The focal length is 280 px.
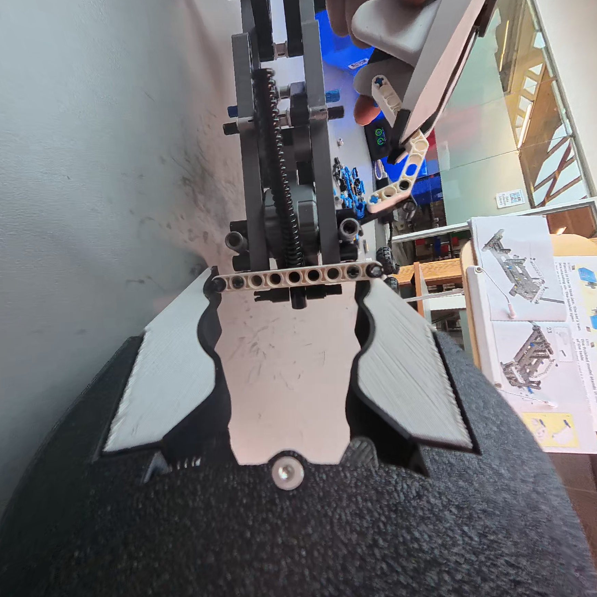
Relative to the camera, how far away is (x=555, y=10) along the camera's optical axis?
3.635 m

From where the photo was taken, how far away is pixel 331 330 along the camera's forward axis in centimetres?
30.0

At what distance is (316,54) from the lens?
12.1 cm

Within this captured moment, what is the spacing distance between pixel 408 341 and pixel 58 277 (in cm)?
11.6

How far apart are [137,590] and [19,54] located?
0.146 m

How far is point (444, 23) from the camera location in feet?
0.408

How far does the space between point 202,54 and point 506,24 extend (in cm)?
652.4

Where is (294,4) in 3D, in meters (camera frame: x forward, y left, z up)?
(0.127, 0.002, 0.138)

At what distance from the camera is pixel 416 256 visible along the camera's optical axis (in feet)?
15.688

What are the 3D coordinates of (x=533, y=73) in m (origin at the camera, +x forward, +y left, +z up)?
(3.895, -3.250, 3.135)

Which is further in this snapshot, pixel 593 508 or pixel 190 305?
pixel 593 508

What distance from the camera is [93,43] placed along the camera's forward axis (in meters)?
0.107

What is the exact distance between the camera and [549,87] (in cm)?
370.3

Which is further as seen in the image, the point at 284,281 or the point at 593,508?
the point at 593,508

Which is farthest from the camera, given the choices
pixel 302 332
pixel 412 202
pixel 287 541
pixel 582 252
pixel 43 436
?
pixel 582 252

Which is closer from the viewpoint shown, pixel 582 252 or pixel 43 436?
pixel 43 436

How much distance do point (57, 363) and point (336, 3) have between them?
0.250 m

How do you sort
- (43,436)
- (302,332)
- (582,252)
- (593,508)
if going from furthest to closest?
(593,508)
(582,252)
(302,332)
(43,436)

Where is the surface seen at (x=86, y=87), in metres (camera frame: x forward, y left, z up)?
(0.103, 0.082, 0.082)

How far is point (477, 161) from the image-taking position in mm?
4090

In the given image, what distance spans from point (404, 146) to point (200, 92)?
0.395ft

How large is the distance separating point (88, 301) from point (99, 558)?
0.081 meters

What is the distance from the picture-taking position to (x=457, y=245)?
13.715 feet
